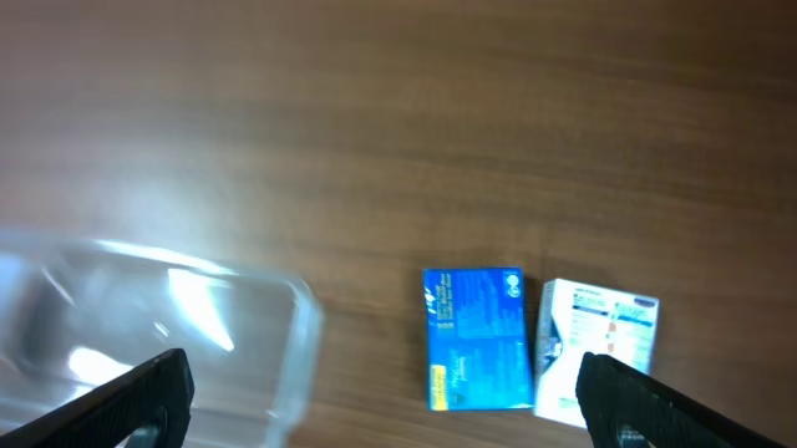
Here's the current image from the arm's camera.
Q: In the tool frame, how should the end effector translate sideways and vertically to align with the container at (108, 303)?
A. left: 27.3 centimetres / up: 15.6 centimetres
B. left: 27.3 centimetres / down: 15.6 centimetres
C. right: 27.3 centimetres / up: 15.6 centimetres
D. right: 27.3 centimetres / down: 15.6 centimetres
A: B
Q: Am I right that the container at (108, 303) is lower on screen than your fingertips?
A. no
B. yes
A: A
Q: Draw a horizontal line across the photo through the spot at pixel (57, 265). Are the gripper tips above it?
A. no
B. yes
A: A
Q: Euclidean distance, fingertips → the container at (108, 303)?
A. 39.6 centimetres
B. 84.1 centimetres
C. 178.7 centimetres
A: A
